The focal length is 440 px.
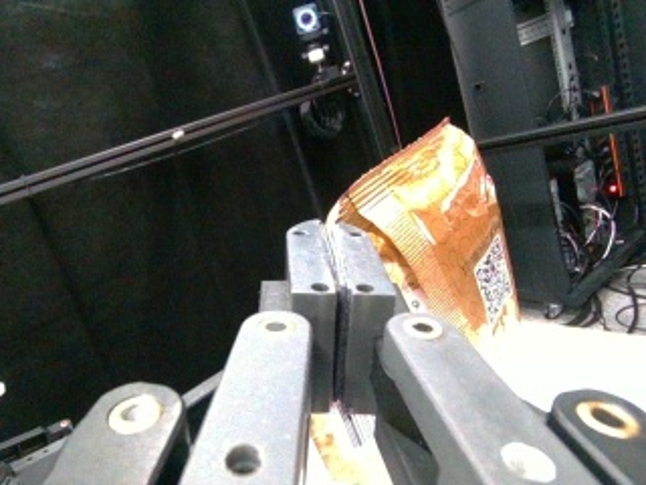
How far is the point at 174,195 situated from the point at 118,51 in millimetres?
370

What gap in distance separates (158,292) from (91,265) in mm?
170

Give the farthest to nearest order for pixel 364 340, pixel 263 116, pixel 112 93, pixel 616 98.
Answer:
pixel 616 98, pixel 263 116, pixel 112 93, pixel 364 340

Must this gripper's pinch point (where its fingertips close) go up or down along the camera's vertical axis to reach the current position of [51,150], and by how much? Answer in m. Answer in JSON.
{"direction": "up", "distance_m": 0.213}

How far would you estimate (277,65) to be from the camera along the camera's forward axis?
50.95 inches

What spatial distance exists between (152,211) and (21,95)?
37.4cm

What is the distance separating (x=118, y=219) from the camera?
39.81 inches

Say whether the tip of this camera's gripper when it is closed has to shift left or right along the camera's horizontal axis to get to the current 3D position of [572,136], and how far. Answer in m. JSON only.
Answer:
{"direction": "right", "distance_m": 0.553}

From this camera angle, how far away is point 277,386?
59 millimetres

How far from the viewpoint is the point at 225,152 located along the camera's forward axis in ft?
3.895

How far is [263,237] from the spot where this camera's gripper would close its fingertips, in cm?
115.7

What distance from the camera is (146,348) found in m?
1.045

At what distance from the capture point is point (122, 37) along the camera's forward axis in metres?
1.028

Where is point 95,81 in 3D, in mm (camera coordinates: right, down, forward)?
(-537, -380, 991)

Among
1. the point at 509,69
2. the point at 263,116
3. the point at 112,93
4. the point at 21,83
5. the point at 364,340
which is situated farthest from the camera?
the point at 509,69

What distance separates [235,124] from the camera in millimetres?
1160

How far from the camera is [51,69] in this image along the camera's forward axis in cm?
93.7

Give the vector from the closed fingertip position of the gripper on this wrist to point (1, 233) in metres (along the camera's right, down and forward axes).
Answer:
(-0.682, -0.026, 0.758)

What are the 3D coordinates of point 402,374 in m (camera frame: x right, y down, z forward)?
(0.012, 0.020, 0.067)

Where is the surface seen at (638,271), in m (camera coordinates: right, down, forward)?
(1.165, 0.109, 1.722)

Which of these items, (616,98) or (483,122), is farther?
(616,98)

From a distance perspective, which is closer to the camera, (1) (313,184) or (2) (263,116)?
(2) (263,116)

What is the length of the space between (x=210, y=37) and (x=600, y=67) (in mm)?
1403

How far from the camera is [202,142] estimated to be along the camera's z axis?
3.700 feet

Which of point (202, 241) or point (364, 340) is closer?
point (364, 340)

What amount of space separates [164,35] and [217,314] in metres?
0.738

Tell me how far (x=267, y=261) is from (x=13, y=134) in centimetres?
69.4
